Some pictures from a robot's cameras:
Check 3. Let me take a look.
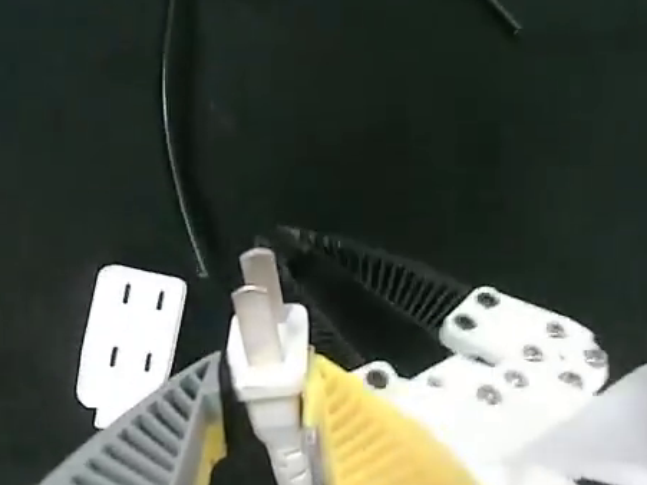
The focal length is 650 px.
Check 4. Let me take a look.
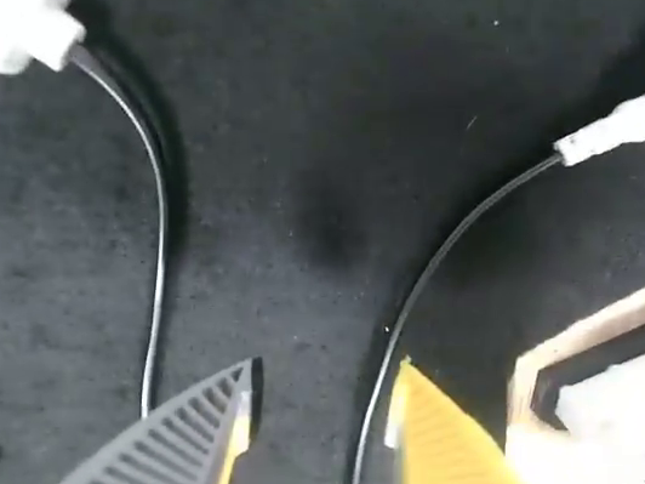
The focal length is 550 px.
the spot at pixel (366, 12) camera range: 123 mm
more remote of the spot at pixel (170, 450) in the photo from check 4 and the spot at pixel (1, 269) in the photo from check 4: the spot at pixel (1, 269) in the photo from check 4
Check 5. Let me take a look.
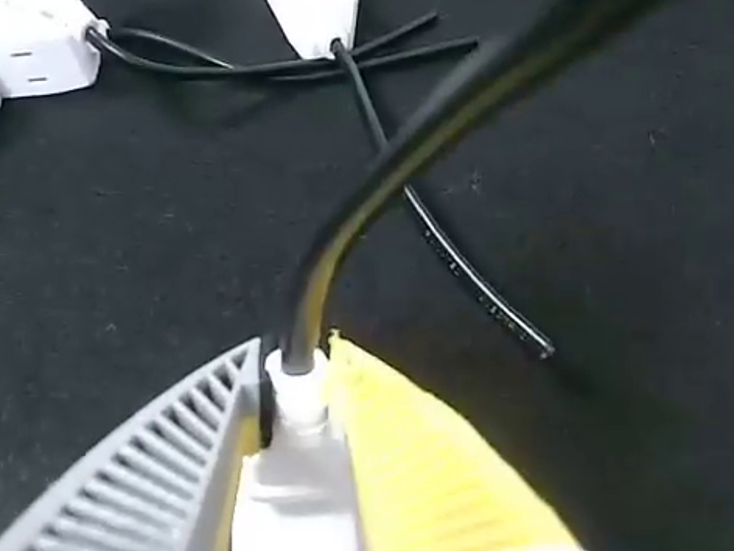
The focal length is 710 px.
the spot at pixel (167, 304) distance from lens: 193 mm
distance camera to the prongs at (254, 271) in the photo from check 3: 116 mm
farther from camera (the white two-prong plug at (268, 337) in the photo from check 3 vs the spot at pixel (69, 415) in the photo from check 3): the spot at pixel (69, 415) in the photo from check 3
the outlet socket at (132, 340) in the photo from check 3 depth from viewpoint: 238 mm
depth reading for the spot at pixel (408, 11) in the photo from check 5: 262 mm
